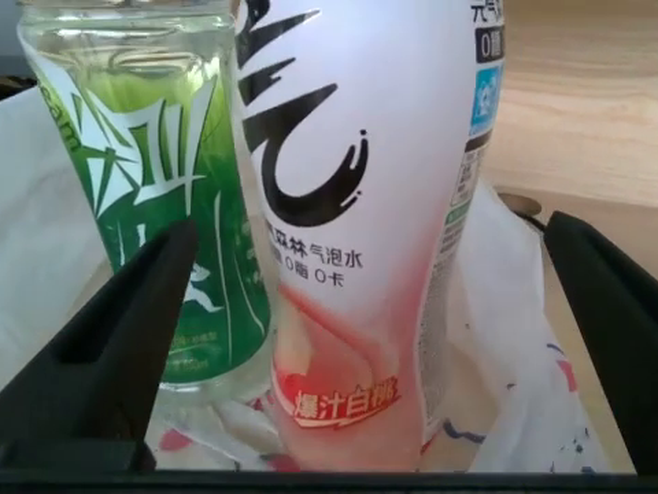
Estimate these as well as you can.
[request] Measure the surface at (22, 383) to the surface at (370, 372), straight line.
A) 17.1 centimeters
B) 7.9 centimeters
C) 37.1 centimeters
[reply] B
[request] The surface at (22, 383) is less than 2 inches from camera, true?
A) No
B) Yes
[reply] A
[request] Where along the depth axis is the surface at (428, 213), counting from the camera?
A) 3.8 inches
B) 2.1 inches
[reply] A
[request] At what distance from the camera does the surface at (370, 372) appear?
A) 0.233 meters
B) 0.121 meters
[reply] B
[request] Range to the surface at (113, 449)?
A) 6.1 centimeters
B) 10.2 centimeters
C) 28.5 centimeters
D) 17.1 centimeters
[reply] A
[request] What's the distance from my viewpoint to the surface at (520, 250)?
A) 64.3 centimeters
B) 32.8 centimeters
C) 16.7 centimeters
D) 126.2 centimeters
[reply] C
